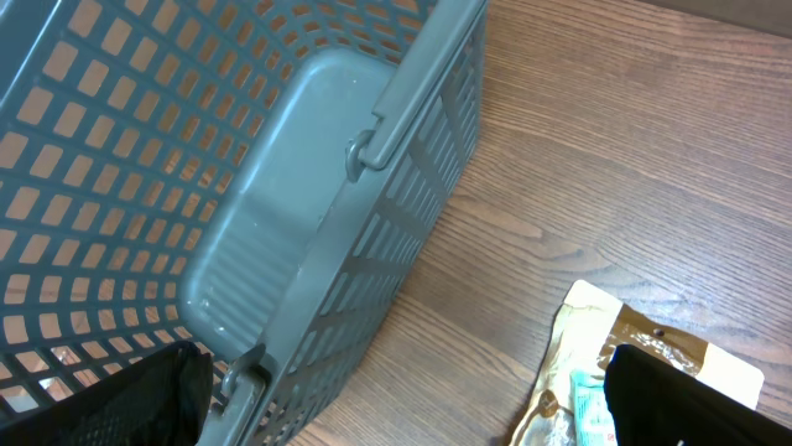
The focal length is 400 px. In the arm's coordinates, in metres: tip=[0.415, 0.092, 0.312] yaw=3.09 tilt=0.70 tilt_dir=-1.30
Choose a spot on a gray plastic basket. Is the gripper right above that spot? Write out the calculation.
Gray plastic basket: at (238, 140)
Spot straight below the gripper: (479, 321)
Offset right in the picture ≈ -0.250 m
Offset up in the picture ≈ 0.189 m
Picture right, in the arm's axes = (cos(yaw), sin(yaw)) = (cos(3.09), sin(3.09)) = (-0.999, 0.052)
Picture up, in the arm's axes = (-sin(yaw), cos(yaw)) = (-0.052, -0.999)
Move = offset right * picture right + offset up * picture up = -0.250 * (-0.999, 0.052) + 0.189 * (-0.052, -0.999) = (0.240, -0.202) m
Goal = tip + move = (0.415, 0.092) + (0.240, -0.202) = (0.655, -0.110) m
Distance to move = sqrt(0.240^2 + (-0.202)^2) = 0.314 m
Lined up (within 0.02 m)? 0.314 >= 0.02, so no
